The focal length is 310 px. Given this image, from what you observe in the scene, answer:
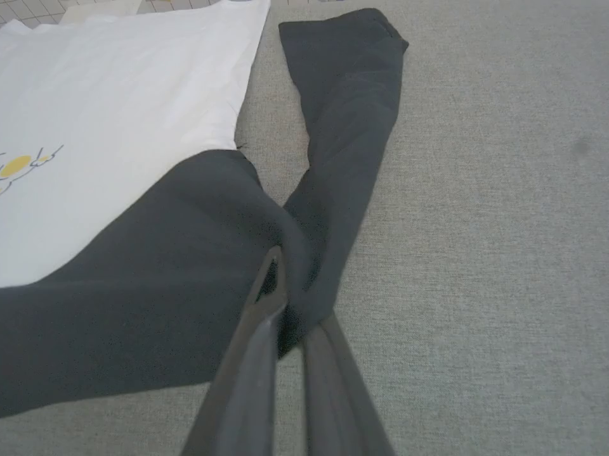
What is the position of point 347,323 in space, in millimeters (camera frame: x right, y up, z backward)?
(23, -52, -172)

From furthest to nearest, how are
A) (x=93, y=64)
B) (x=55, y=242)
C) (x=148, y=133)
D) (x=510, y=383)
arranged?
1. (x=93, y=64)
2. (x=148, y=133)
3. (x=55, y=242)
4. (x=510, y=383)

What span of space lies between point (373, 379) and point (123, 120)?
263 mm

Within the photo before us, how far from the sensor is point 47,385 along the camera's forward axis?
165 millimetres

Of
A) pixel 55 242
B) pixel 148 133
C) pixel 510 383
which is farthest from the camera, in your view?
pixel 148 133

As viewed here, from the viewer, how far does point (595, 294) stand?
18.0cm

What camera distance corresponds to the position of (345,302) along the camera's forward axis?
0.18m

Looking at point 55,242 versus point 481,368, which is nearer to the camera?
point 481,368

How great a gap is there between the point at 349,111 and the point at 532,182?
12.7cm

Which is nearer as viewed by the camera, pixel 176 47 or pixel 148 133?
pixel 148 133

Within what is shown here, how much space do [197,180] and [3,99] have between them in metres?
0.26

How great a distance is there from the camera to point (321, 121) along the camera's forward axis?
219 millimetres

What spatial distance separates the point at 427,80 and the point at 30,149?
33.2cm

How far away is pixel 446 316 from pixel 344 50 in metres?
0.23

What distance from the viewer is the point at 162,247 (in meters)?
0.18

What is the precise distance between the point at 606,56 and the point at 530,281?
0.730 feet

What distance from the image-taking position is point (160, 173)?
0.21 m

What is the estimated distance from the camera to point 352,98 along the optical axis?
22.4cm

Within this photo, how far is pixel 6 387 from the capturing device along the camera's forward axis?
163mm

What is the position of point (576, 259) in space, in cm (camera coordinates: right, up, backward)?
(15.6, -1.8, -18.8)

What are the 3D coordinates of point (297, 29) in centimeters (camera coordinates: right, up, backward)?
(-0.7, 18.9, -29.2)

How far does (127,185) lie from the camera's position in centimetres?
21.3

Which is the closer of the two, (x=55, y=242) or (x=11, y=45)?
(x=55, y=242)
